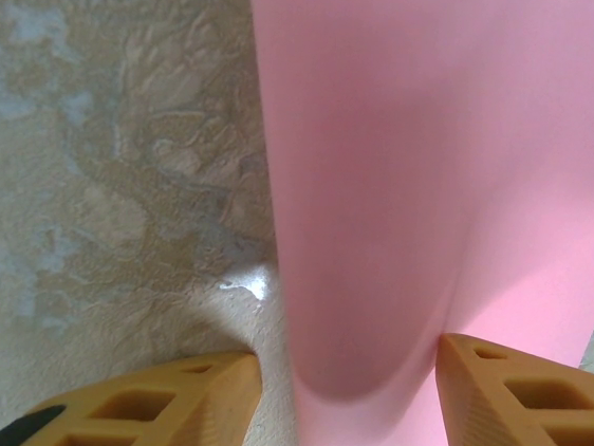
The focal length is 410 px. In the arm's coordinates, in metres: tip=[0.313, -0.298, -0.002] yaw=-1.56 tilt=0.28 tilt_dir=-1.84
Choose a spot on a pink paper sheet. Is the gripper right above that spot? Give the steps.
Pink paper sheet: pixel (469, 108)
Spot straight below the gripper: (336, 353)
Offset right in the picture ~ 0.019 m
Offset up in the picture ~ 0.058 m
Picture right, in the arm's axes = (cos(yaw), sin(yaw)) = (cos(-1.56), sin(-1.56)) = (0.011, -1.000)
Picture up, in the arm's axes = (-sin(yaw), cos(yaw)) = (1.000, 0.011)
Move = offset right * picture right + offset up * picture up = 0.019 * (0.011, -1.000) + 0.058 * (1.000, 0.011) = (0.058, -0.018) m
Goal = tip + move = (0.313, -0.298) + (0.058, -0.018) = (0.371, -0.316) m
Length of the move = sqrt(0.058**2 + (-0.018)**2) = 0.061 m
Lined up (within 0.02 m)? 0.061 >= 0.02, so no
